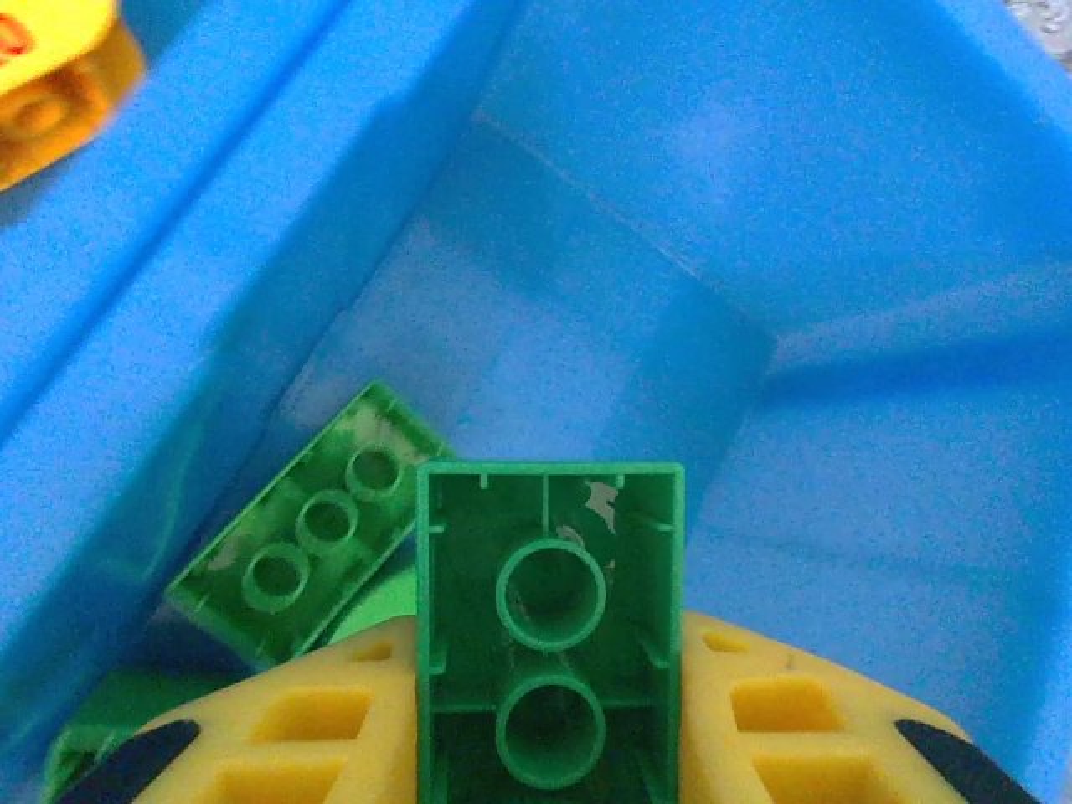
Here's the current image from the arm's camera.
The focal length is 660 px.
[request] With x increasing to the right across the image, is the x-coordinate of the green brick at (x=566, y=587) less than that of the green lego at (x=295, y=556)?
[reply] no
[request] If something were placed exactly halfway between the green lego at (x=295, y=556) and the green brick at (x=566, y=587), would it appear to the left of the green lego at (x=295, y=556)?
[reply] no
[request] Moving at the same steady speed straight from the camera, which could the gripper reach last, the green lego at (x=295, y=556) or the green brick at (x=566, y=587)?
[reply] the green lego
